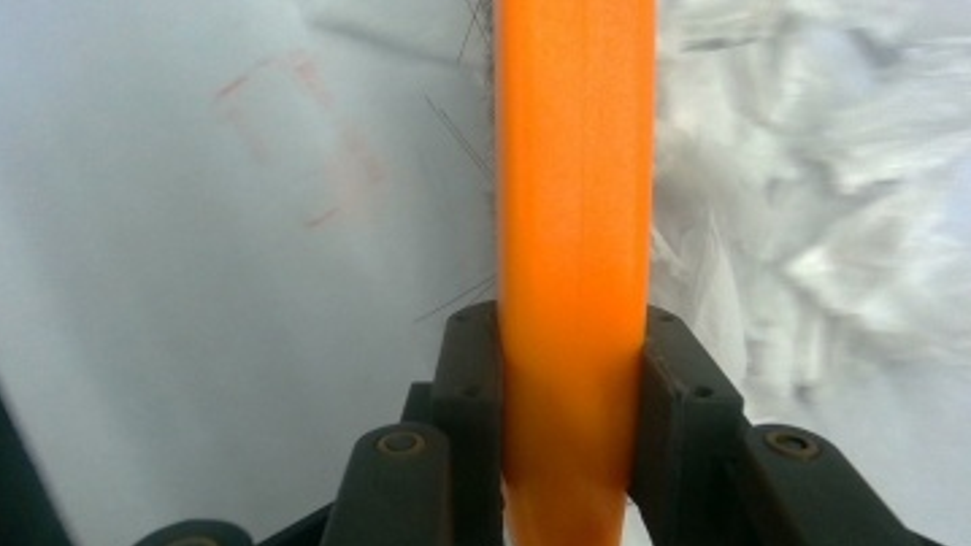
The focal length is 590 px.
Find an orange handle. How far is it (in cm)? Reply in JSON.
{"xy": [574, 39], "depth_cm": 8.0}
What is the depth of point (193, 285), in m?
0.156
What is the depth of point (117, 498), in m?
0.157
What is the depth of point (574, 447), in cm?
9.0
